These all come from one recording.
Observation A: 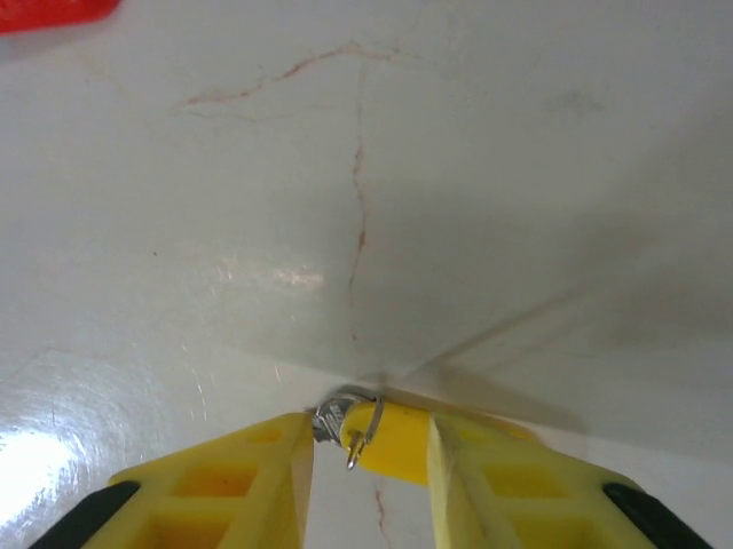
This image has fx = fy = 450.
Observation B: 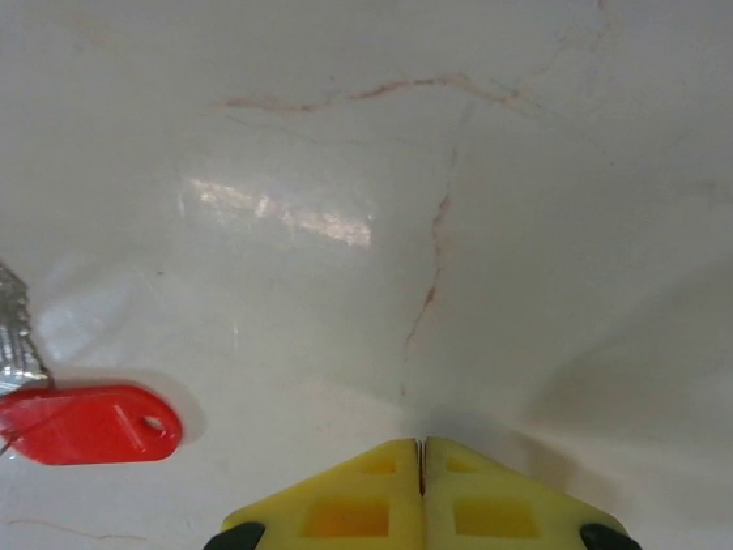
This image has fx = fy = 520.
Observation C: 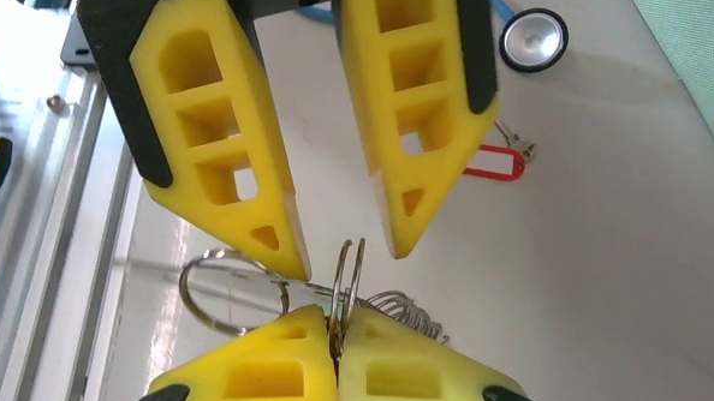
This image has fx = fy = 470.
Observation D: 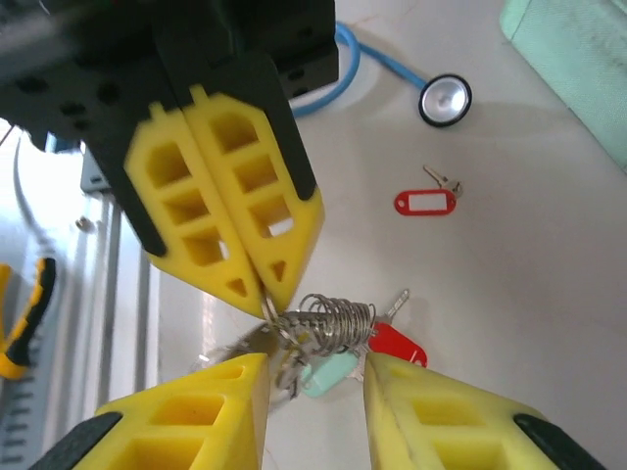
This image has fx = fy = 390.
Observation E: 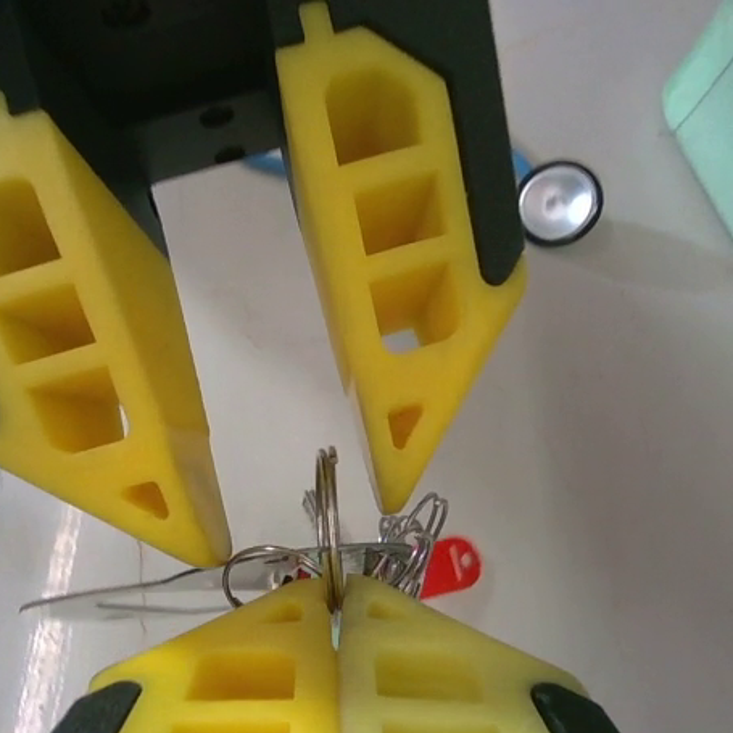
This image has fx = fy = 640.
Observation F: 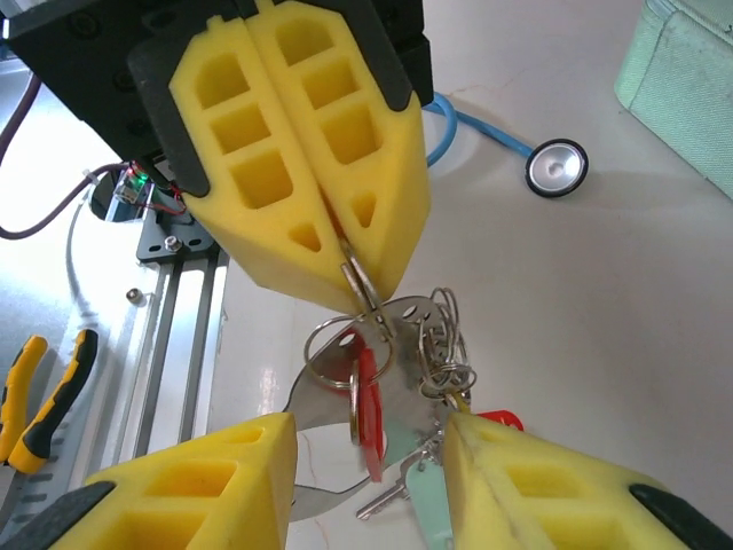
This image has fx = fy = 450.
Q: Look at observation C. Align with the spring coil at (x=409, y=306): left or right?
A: right
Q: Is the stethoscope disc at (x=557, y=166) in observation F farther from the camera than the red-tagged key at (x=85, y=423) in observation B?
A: yep
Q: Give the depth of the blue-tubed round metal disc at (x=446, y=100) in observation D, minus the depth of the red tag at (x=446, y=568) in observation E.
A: 2.5 inches
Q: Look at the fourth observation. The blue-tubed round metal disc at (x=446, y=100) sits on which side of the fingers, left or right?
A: right
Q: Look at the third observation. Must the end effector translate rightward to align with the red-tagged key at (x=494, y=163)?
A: yep
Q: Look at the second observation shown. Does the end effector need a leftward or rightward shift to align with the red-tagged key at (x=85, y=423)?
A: left
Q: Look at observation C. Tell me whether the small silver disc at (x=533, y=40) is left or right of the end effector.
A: right
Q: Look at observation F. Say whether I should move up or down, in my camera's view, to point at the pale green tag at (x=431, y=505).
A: down
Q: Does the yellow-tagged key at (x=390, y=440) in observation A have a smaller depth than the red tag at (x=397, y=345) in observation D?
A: yep
